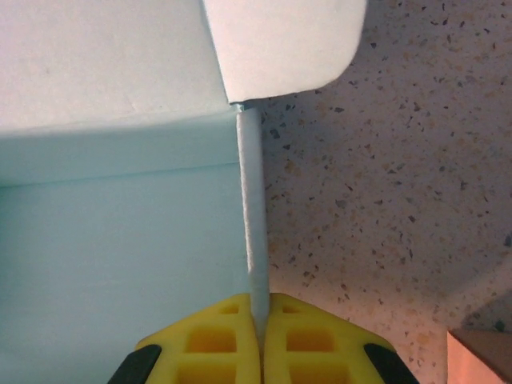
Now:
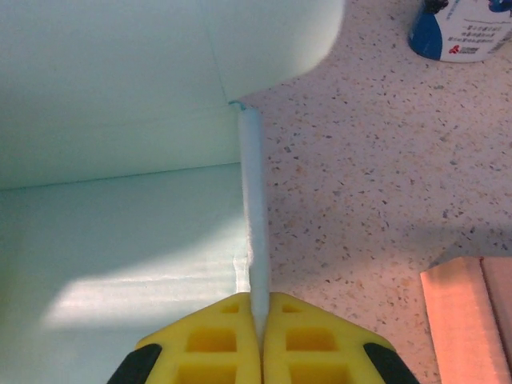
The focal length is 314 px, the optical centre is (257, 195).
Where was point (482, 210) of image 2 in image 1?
out of view
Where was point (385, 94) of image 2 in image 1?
[445, 22]
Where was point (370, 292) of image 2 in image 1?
hidden
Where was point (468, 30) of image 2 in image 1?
out of view
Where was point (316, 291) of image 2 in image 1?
hidden
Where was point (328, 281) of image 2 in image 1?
hidden
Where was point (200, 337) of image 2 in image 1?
on the gripper
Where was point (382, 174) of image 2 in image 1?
[415, 173]
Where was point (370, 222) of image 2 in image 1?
[384, 249]
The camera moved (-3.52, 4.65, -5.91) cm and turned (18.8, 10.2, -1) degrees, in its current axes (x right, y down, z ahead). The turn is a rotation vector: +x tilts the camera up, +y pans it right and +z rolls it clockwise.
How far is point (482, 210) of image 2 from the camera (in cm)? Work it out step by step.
In image 1: out of view, so can't triangulate
Estimated depth ≈ 17.9 cm
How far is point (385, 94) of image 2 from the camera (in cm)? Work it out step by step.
In image 1: (445, 22)
Lens distortion: small
With the camera's turn undone = (445, 22) rotated by (-18.8, -10.2, 1) degrees = (362, 150)
Shift in y = 150 − 94 = 56 px
Pixels from centre = 150 − 195 = -45 px
Depth = (focal length × move down − pixels from centre × move ahead) / shift = (314 × 4.65 − (-45) × (-5.91)) / 56 = (1460.1 − 265.95) / 56 = 1194.15 / 56 = 21.3 cm
